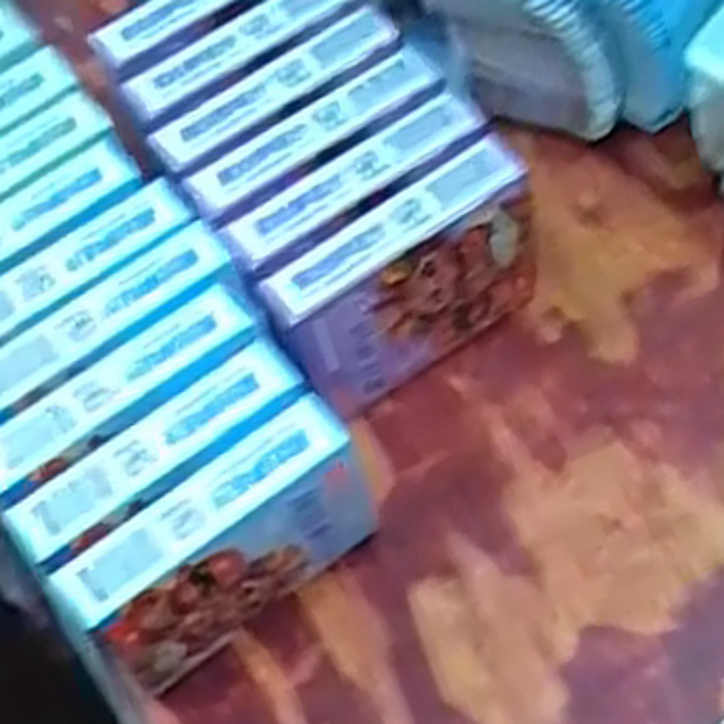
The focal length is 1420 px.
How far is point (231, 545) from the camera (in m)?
0.423
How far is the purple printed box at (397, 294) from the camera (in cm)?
47.3
